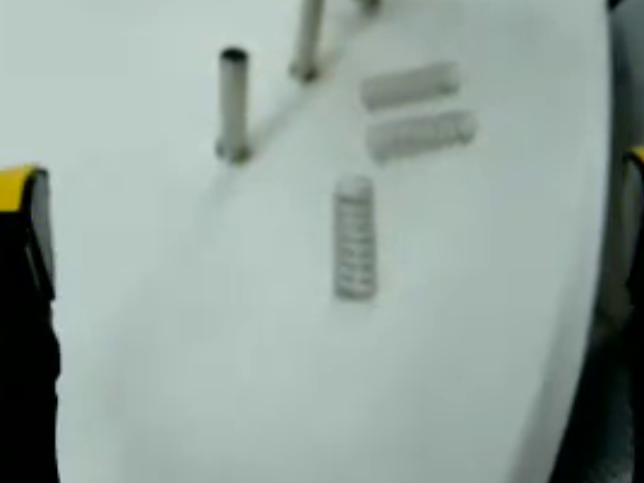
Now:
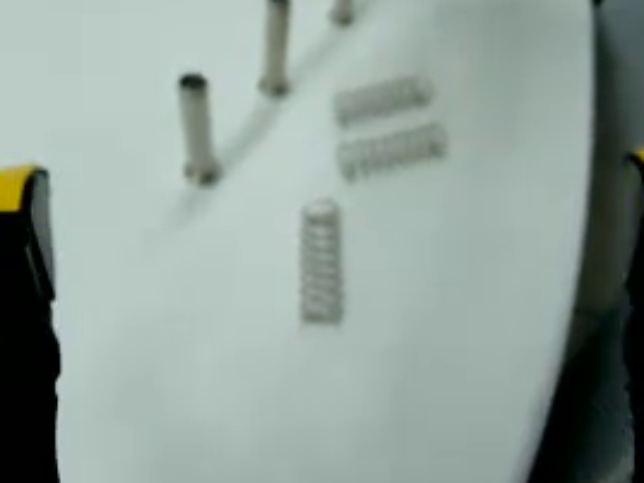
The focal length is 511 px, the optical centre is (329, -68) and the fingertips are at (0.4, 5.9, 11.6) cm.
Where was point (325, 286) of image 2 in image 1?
[358, 265]
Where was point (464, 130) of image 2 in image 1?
[491, 118]
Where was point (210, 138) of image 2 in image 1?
[245, 115]
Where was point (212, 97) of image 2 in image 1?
[252, 72]
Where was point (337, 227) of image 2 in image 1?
[370, 206]
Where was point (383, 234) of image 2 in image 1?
[414, 215]
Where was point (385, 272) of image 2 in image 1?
[416, 251]
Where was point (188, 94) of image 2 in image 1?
[228, 67]
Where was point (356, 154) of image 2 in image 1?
[387, 138]
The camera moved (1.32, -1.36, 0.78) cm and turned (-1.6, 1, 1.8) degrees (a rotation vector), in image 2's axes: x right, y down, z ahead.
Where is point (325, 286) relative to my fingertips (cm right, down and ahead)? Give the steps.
Match in image 1: (358, 265)
Lens distortion: too large to triangulate
Depth: about 16.2 cm
Right of the camera: about -0.1 cm
Down from the camera: about 13.6 cm
From the fingertips = (right, down, depth) - fingertips = (-0.1, 13.6, 16.2) - (0.4, 5.9, 11.6) = (-0.5, 7.7, 4.6) cm
Would the fingertips close on that exact spot? no
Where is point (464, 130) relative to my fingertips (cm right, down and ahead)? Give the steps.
Match in image 1: (491, 118)
Lens distortion: significant, but it mostly cancels in the depth
Corrected for the turn = (491, 118) rotated by (1.6, -1, -1.8) degrees = (485, 96)
Shift in y = 96 - 130 = -34 px
Pixels from centre = 96 - (-68) = 164 px
Depth = (focal length * move down - pixels from centre * move ahead) / shift = (511 * (-1.36) - 164 * 0.78) / (-34) = (-694.96 - 127.92) / (-34) = -822.88 / (-34) = 24.2 cm
Right of the camera: about 7.0 cm
Down from the camera: about 10.2 cm
From the fingertips = (right, down, depth) - fingertips = (7.0, 10.2, 24.2) - (0.4, 5.9, 11.6) = (6.6, 4.3, 12.6) cm
Would the fingertips close on that exact spot? no
